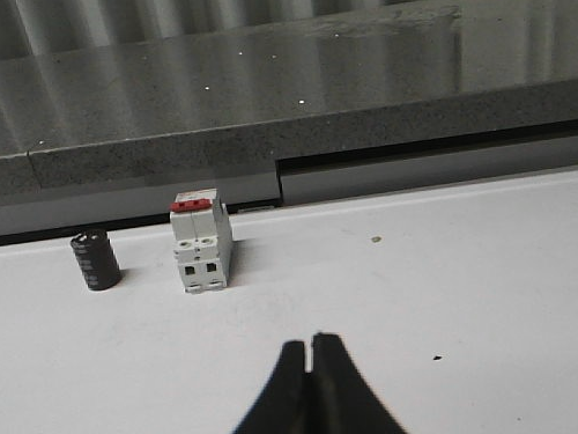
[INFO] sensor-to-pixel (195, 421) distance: 350 millimeters
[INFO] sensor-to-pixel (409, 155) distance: 578 millimeters
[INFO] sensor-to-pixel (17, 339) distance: 457 millimeters
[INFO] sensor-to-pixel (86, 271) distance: 495 millimeters
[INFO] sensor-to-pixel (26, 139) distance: 593 millimeters
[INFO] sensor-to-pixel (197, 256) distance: 459 millimeters
